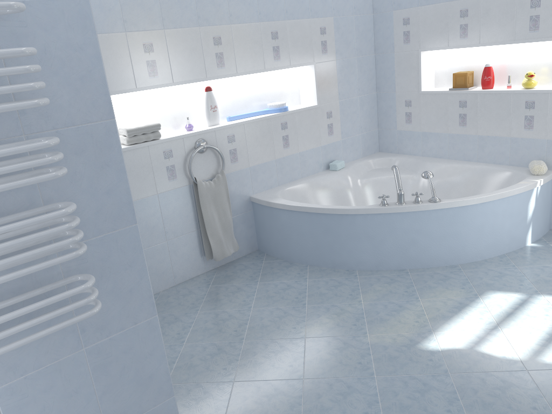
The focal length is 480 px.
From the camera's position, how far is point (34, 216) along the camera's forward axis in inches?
51.9

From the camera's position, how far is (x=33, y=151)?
4.23 feet

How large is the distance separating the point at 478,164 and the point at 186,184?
2.26 m

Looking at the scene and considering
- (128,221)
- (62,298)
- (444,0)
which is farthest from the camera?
(444,0)

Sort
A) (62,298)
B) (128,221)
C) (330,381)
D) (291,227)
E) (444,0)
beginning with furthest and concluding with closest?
(444,0)
(291,227)
(330,381)
(128,221)
(62,298)

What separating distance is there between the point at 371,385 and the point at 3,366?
1488 mm

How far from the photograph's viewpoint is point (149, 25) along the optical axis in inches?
114

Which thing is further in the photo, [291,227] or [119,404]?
[291,227]

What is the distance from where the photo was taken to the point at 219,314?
289 cm

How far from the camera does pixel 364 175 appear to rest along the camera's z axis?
4.13m

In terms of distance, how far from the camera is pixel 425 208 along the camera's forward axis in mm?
3019

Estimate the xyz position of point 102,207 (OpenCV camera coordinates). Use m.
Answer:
(-0.52, 0.00, 1.44)

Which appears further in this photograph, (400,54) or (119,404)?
(400,54)

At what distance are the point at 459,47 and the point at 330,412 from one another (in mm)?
2883

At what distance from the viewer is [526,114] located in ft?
11.2

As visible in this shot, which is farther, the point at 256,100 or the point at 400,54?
the point at 400,54

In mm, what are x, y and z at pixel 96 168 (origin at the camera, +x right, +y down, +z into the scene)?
(-528, -112, 1405)

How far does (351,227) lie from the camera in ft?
10.3

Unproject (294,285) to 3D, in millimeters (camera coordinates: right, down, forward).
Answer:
(122, 514, 3132)

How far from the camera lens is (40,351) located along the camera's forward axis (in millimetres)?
1390

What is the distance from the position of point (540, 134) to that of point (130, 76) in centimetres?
280

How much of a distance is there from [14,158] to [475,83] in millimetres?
3554

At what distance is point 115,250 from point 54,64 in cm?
57
